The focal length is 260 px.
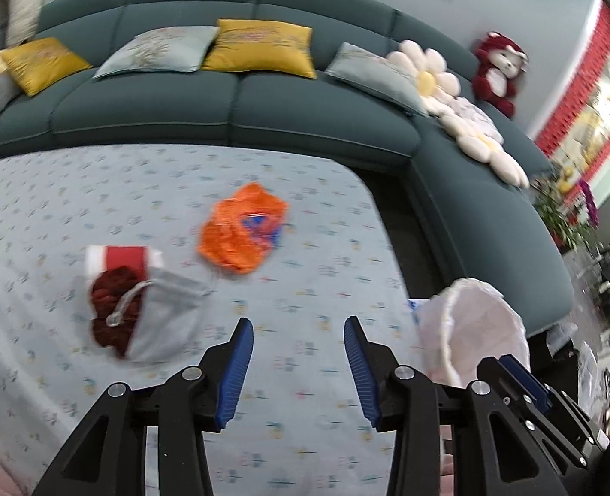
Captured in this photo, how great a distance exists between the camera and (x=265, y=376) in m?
0.244

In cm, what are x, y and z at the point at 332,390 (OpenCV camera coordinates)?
(3.0, 15.1, 25.1)

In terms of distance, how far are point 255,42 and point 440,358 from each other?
111.5 cm

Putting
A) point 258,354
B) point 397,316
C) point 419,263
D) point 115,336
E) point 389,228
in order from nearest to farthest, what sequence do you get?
1. point 115,336
2. point 258,354
3. point 397,316
4. point 419,263
5. point 389,228

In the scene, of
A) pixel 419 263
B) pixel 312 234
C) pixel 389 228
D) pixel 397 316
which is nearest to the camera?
pixel 397 316

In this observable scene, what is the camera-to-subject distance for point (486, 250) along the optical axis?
0.614 meters

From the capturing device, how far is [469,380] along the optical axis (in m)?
0.412

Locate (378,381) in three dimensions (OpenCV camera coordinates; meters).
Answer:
(0.025, 0.044, 0.078)

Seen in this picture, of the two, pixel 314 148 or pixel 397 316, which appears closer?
pixel 397 316

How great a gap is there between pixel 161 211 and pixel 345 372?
0.317 m

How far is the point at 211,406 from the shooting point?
0.067 metres

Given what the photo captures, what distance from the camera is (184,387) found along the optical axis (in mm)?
69

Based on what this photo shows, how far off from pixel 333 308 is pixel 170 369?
0.649ft

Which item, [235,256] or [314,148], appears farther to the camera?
[314,148]

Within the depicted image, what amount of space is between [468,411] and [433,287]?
1024 millimetres

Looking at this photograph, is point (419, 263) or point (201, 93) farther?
point (419, 263)

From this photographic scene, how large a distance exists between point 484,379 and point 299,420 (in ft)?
0.585

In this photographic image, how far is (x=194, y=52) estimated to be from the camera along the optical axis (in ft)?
2.352

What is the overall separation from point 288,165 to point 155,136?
55.7 centimetres

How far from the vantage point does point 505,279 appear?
556 mm

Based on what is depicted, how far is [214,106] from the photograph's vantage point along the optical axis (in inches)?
27.99

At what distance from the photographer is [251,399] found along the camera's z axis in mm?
225

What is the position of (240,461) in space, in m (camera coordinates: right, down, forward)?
(-0.060, 0.200, 0.183)
